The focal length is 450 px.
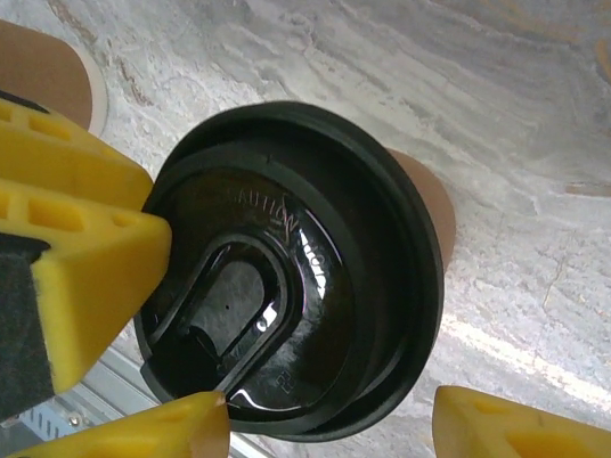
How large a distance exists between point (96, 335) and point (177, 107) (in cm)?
17.4

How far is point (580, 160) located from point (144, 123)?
0.217 meters

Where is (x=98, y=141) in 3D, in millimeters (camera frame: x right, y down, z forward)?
(-59, -25, 131)

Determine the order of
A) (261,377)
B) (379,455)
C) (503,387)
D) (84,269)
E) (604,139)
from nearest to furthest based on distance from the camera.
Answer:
1. (84,269)
2. (261,377)
3. (604,139)
4. (503,387)
5. (379,455)

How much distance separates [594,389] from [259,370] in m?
0.139

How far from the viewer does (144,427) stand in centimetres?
7.4

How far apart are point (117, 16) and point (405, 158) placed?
18.2 centimetres

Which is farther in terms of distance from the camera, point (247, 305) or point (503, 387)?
point (503, 387)

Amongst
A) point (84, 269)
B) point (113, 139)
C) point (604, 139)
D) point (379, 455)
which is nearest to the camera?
point (84, 269)

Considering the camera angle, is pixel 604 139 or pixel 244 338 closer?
pixel 244 338

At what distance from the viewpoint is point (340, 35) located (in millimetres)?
191

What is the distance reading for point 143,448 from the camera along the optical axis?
71 mm

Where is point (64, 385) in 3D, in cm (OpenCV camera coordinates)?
(-4.9, 3.2, 9.2)

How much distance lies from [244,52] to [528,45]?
12.5 cm

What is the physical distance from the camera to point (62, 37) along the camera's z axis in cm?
27.6

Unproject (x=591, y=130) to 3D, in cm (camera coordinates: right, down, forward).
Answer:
(10.0, -3.5, 15.1)

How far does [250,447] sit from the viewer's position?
260 millimetres

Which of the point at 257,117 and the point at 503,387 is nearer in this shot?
the point at 257,117

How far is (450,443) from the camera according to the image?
8.0cm

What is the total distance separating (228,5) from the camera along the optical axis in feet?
0.706

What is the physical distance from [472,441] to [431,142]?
0.435 feet

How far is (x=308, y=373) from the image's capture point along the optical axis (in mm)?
99

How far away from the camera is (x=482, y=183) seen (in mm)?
172
